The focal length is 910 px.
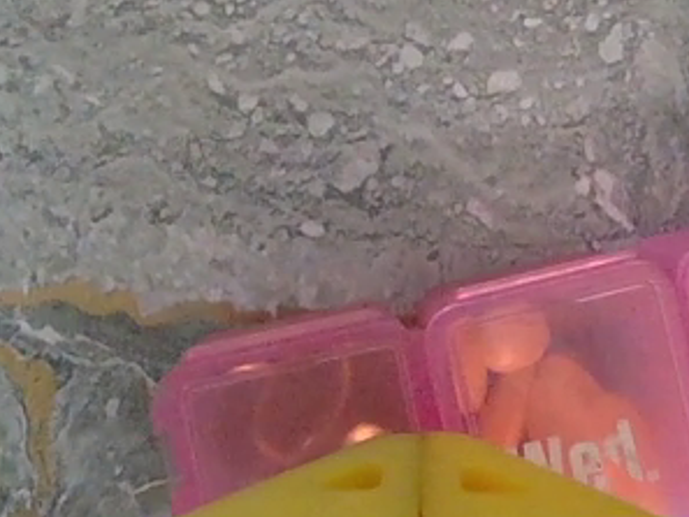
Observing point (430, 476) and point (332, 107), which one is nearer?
point (430, 476)

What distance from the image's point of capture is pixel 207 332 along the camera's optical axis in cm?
11.9

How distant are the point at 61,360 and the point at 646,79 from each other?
0.275 feet

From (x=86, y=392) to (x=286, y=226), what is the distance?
3.2 centimetres

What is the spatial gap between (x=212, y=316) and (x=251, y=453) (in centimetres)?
2.4

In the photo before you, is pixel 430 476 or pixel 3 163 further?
pixel 3 163

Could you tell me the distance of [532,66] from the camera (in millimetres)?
117

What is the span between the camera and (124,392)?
11.9cm

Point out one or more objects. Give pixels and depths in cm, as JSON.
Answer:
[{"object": "strip pill case", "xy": [648, 390], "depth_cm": 10.0}]

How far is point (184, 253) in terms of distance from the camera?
118 millimetres

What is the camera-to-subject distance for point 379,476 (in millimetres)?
83

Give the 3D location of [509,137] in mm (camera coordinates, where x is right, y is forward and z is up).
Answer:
(22, 118, 16)

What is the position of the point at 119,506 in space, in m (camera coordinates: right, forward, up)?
(-0.028, 0.121, -0.031)

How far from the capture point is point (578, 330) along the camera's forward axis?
100 mm

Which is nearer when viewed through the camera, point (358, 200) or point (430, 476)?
point (430, 476)

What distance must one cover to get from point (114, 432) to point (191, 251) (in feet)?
0.080

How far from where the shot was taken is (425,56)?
11.6cm

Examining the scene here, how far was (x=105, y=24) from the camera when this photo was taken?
11.5cm
